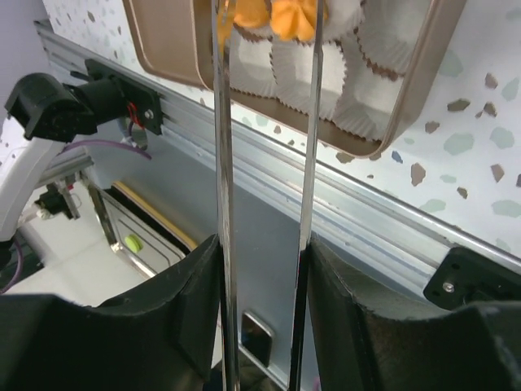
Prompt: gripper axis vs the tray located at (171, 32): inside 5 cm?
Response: no

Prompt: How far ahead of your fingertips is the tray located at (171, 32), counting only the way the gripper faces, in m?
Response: Something like 0.311 m.

